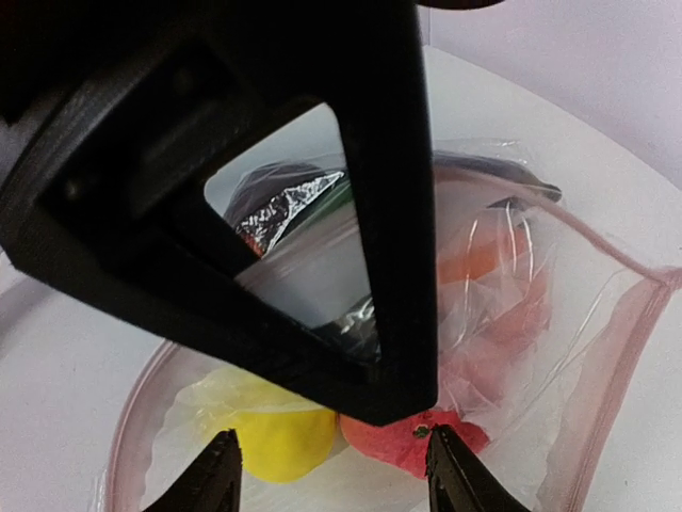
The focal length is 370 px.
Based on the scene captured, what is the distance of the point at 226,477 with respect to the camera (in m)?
0.078

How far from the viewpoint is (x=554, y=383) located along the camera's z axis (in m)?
0.187

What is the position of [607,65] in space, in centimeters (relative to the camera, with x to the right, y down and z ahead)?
(31.2, -21.7, 29.6)

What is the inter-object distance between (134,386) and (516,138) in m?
0.407

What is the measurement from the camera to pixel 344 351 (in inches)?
2.59

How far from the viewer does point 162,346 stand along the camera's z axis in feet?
0.788

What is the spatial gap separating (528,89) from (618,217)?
25.5cm

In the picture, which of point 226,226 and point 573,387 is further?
point 573,387

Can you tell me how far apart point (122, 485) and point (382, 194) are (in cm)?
25.3

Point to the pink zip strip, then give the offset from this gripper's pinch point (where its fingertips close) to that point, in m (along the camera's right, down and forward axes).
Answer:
(623, 368), offset (0.193, 0.022, 0.089)

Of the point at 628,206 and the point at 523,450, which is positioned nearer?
the point at 523,450

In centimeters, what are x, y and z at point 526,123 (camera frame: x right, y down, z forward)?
(21.3, -14.7, 34.7)

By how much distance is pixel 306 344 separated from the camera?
62 millimetres

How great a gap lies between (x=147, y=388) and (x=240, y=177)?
210mm

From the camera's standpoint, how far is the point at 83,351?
0.798ft

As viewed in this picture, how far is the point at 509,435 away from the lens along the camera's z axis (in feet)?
0.572

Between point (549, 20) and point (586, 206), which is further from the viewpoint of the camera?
point (549, 20)

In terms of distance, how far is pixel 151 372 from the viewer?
22.8 centimetres
